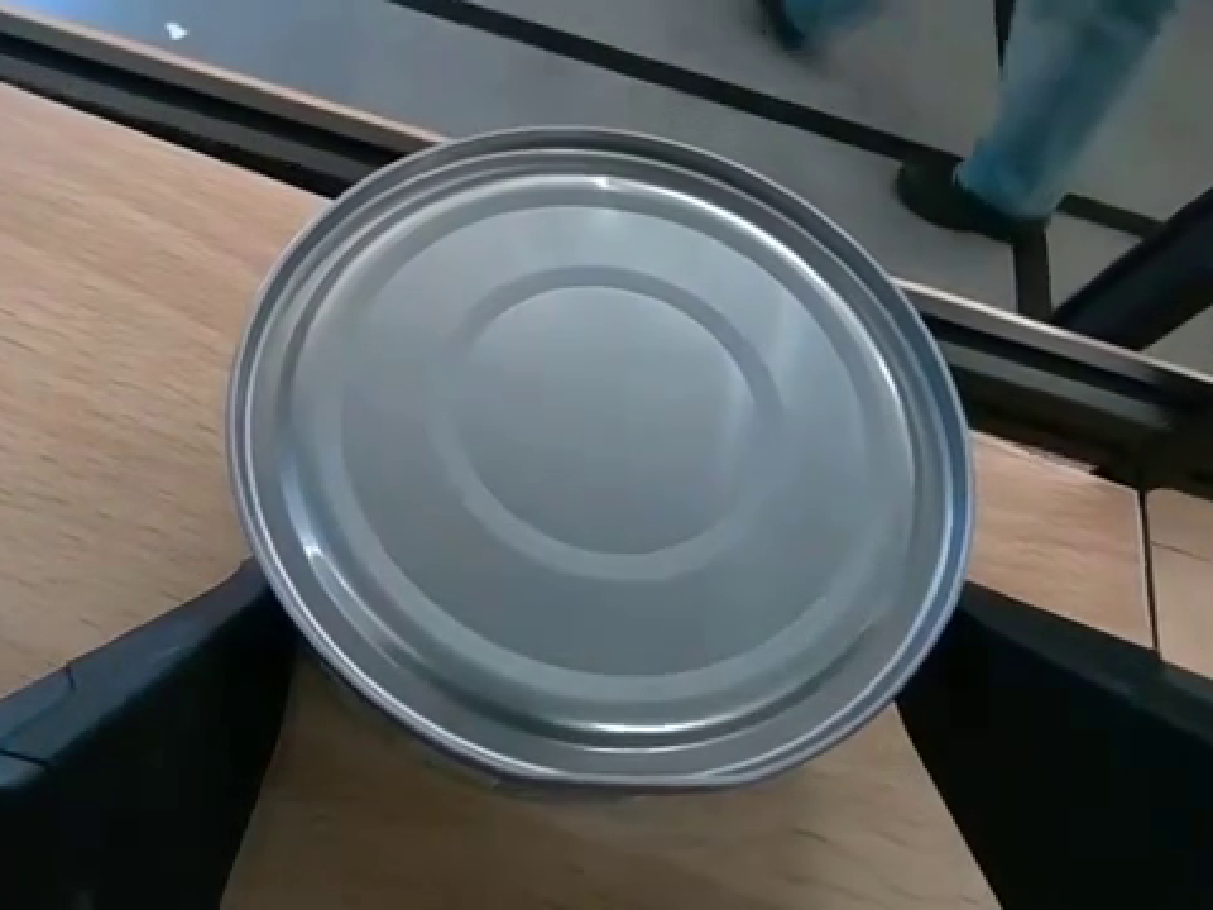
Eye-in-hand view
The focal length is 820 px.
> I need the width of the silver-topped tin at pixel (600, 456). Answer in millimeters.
Roughly 82 mm.
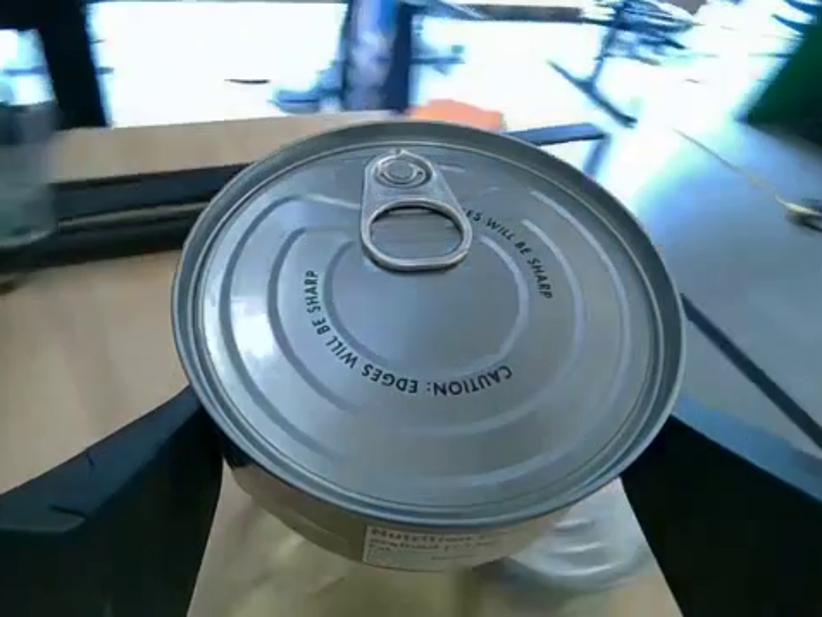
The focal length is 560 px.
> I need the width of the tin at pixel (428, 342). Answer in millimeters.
Roughly 79 mm.
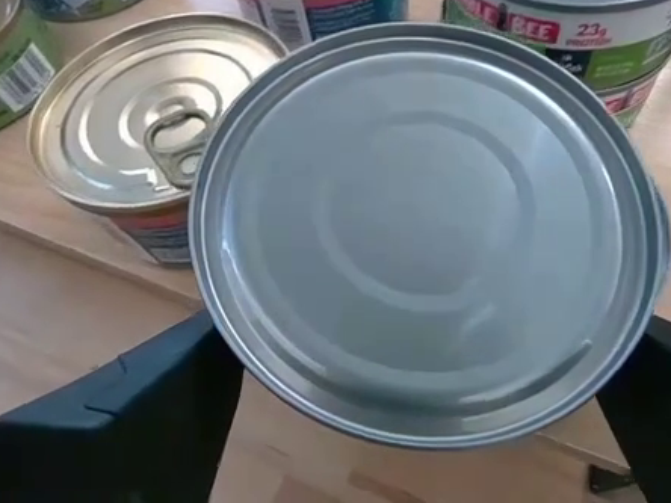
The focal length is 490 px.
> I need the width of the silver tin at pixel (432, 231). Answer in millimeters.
Roughly 79 mm.
